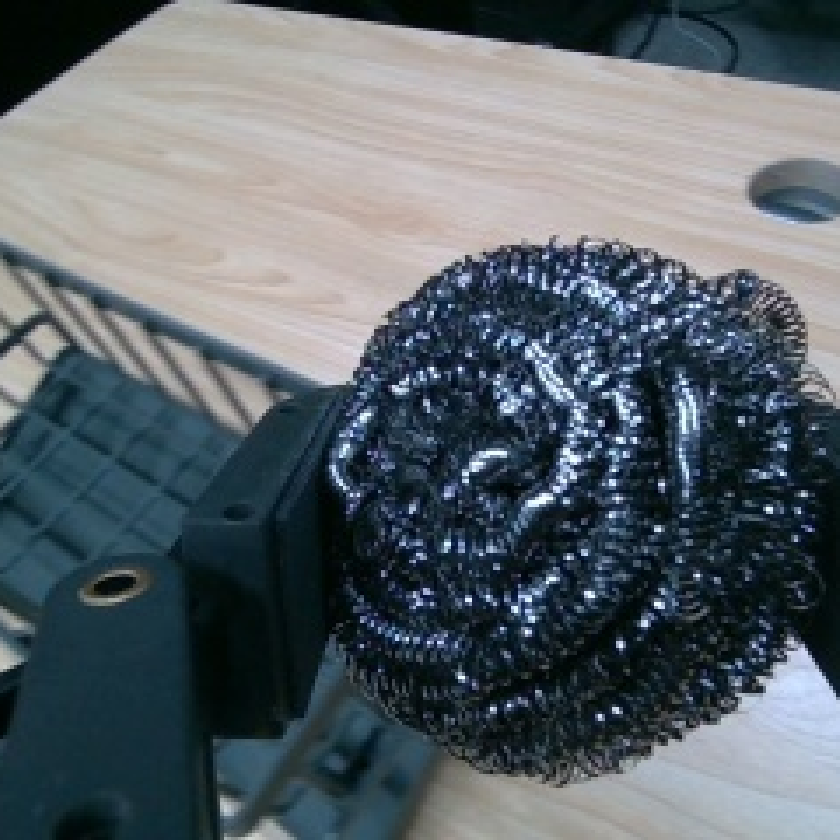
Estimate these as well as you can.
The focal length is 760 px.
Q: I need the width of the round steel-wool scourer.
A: Approx. 5.2 centimeters.
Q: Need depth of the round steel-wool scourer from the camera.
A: Approx. 7.8 centimeters.
